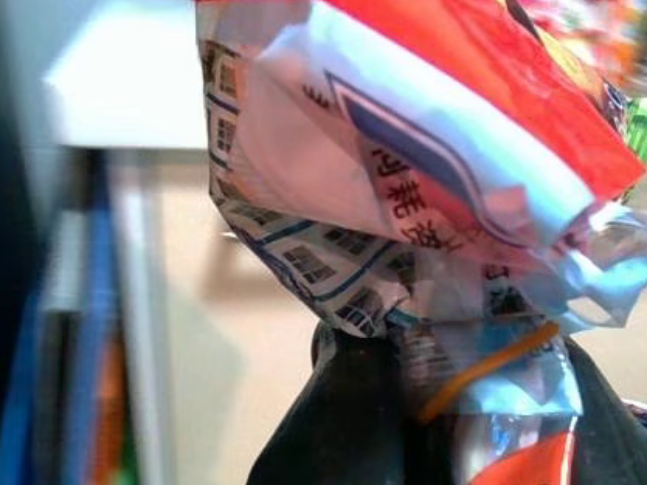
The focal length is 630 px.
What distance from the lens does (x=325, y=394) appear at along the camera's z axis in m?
0.069

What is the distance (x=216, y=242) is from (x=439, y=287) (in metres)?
0.378

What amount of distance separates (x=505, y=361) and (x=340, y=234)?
23 millimetres

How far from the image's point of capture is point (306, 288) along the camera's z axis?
0.253 feet

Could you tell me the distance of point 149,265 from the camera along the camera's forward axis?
43.4 cm

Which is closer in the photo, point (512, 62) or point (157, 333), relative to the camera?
point (512, 62)

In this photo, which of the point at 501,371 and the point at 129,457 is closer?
the point at 501,371

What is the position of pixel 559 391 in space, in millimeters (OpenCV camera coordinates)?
(24, 15, 62)

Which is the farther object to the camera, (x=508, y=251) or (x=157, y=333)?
(x=157, y=333)

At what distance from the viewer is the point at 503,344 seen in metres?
0.065

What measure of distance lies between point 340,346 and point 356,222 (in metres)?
0.018

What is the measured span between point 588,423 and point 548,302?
0.013 meters

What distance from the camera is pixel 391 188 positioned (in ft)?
0.201

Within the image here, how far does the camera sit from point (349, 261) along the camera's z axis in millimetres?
72

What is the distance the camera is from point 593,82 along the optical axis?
0.215 ft

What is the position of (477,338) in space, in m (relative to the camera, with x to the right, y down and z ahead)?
(0.016, 0.010, 0.066)

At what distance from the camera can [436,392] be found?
66mm
